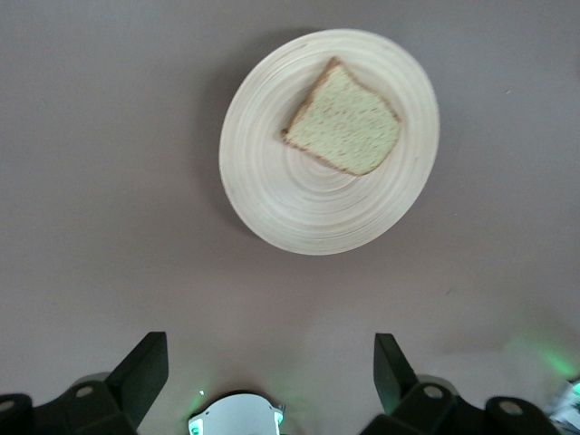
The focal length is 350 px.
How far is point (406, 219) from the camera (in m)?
0.599
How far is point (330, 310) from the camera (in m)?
0.648
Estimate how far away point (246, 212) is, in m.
0.476
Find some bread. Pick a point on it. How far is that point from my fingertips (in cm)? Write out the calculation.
Where the fingertips would meet: pixel (270, 354), depth: about 16.4 cm
Bread: pixel (343, 123), depth: about 45.7 cm
Ahead = object depth - fingertip depth = 45.7 - 16.4 = 29.3 cm
Right of the fingertips: about 7.7 cm
Down from the fingertips: about -19.0 cm
Total distance = sqrt(ahead^2 + right^2 + down^2) = sqrt(29.3^2 + 7.7^2 + (-19.0)^2) = 35.8 cm
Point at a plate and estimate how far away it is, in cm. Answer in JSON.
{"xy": [272, 171], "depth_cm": 48.2}
